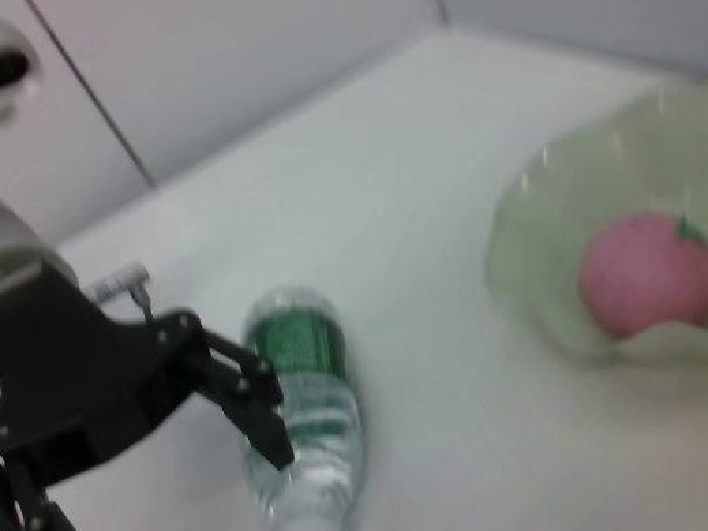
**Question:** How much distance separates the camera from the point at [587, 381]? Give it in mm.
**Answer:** 404 millimeters

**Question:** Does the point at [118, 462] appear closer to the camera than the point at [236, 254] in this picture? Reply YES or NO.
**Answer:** YES

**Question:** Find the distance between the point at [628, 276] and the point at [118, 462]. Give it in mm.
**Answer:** 317 millimeters

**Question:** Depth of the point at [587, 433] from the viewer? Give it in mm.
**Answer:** 380 millimeters

